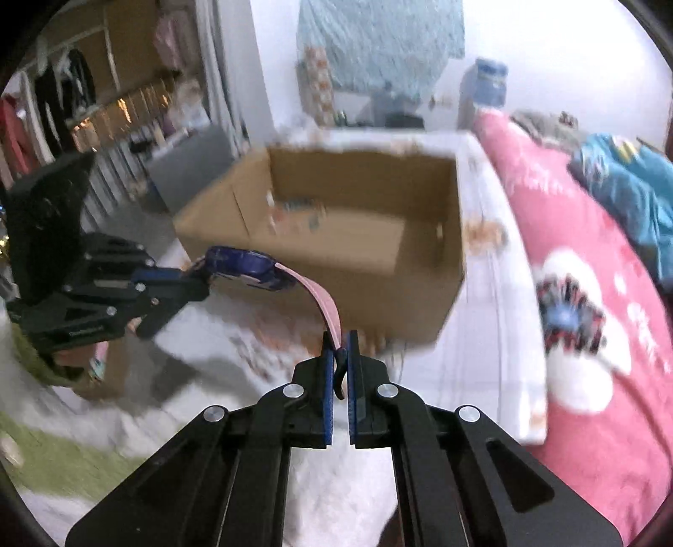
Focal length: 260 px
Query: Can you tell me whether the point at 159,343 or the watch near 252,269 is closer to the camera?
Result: I'd say the watch near 252,269.
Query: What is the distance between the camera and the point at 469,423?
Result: 6.4 cm or so.
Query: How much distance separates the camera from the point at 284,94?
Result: It's about 167.1 cm away.
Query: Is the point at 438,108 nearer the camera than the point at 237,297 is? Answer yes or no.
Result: No
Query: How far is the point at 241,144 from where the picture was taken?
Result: Roughly 181.1 cm.
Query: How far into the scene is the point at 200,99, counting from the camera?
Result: About 147.1 cm.
